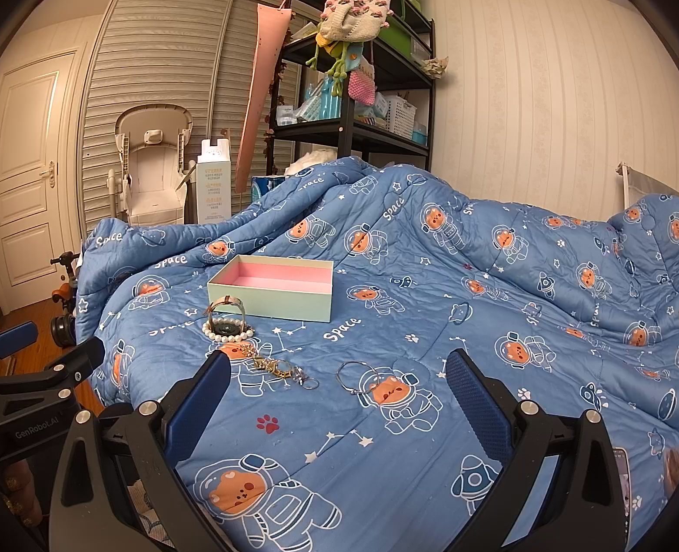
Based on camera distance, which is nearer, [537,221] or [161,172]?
[537,221]

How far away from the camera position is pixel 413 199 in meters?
0.618

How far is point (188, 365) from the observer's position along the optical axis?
264 millimetres

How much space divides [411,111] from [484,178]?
1.759 ft

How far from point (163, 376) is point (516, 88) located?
1.743 meters

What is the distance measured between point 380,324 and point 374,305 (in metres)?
0.059

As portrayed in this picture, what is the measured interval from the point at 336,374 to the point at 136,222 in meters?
1.318

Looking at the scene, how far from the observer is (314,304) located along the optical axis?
15.39 inches

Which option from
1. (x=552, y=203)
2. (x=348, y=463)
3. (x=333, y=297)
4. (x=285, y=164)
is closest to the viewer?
(x=348, y=463)

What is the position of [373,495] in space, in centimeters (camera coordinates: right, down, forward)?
(2.7, 17.1, 15.5)

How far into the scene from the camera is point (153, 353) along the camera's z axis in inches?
10.45

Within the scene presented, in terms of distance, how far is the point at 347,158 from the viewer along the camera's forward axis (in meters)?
0.823

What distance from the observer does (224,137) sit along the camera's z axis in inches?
58.70

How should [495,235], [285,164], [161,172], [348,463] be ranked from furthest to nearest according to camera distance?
1. [285,164]
2. [161,172]
3. [495,235]
4. [348,463]

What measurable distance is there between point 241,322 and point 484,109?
5.080 feet

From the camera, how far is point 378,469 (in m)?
0.180

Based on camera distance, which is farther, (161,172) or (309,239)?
(161,172)

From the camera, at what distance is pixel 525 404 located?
0.062 meters

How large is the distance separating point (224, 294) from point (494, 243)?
1.911ft

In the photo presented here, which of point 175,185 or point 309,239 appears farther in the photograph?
point 175,185

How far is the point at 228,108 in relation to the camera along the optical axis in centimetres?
142.8

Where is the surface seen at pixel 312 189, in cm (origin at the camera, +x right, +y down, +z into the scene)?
(-6.9, -22.5, 66.5)

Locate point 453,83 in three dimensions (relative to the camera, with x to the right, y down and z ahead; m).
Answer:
(0.669, -1.120, 1.160)
